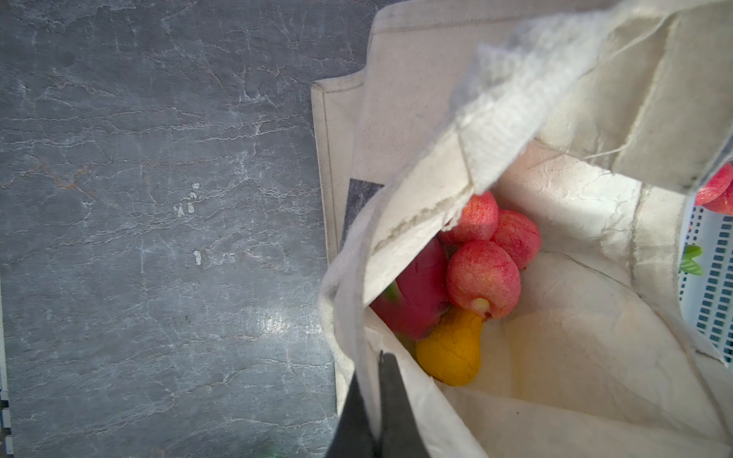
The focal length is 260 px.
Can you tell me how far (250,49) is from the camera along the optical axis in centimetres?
25.4

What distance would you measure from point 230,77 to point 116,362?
0.296 metres

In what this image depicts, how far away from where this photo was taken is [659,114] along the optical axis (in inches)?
3.57

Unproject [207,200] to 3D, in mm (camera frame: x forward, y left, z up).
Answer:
(262, 166, 24)

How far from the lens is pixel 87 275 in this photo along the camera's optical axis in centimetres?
25.1

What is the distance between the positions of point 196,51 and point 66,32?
105 millimetres

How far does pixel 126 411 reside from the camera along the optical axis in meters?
0.271

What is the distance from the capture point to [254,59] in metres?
0.256

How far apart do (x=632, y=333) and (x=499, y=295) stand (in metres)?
0.115

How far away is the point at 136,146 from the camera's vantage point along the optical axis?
0.246 m

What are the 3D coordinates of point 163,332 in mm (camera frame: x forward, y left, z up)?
(269, 217, -104)

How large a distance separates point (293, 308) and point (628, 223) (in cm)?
33.9

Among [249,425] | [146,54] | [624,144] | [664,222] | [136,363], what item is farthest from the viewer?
[249,425]

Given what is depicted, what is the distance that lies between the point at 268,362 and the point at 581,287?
1.084 feet

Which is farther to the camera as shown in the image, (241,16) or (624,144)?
(241,16)

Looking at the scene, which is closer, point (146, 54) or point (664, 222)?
point (664, 222)

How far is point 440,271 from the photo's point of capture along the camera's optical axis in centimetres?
22.5

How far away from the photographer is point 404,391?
7.3 cm

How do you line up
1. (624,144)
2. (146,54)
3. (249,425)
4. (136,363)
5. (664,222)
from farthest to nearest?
(249,425), (136,363), (146,54), (664,222), (624,144)

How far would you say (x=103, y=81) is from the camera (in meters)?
0.237

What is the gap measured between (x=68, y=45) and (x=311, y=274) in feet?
0.959

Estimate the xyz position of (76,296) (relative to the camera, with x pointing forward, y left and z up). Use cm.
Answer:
(25.2, 28.9, -6.5)

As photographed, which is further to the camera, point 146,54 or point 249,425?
point 249,425
